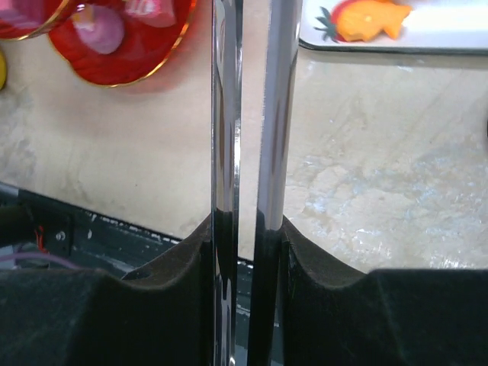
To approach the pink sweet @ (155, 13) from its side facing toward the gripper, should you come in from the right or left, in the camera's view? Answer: right
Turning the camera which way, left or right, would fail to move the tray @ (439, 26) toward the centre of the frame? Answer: left
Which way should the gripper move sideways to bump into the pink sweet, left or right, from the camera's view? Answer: left
